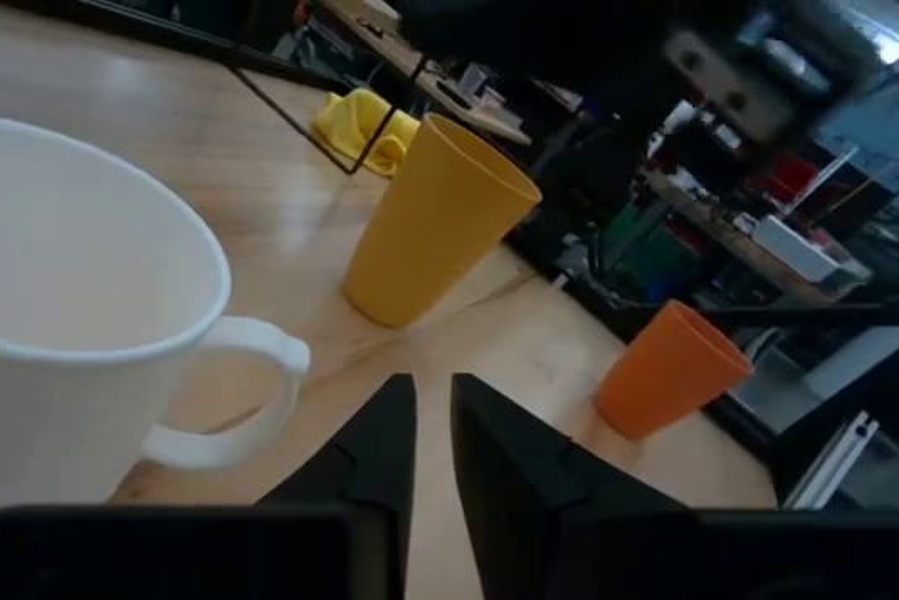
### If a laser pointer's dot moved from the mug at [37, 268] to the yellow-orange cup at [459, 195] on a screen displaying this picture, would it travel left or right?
right

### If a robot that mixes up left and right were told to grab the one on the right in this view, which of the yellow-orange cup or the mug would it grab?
the mug

